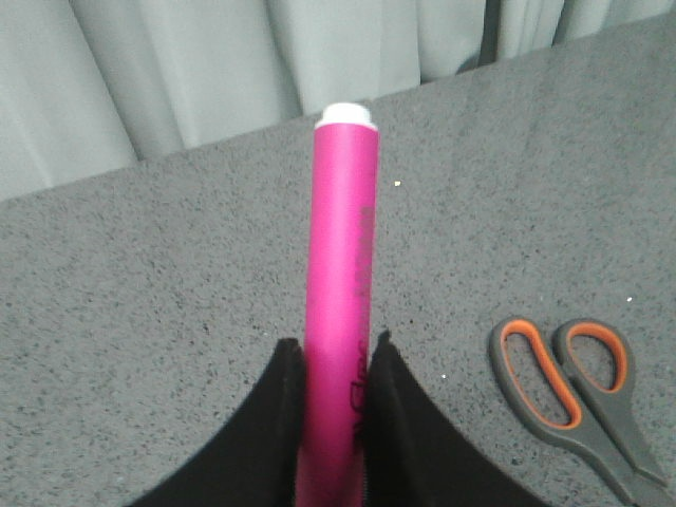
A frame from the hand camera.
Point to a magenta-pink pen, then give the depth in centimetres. (x=339, y=286), 10.6 cm
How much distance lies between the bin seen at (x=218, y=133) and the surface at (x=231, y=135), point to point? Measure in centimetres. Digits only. not visible
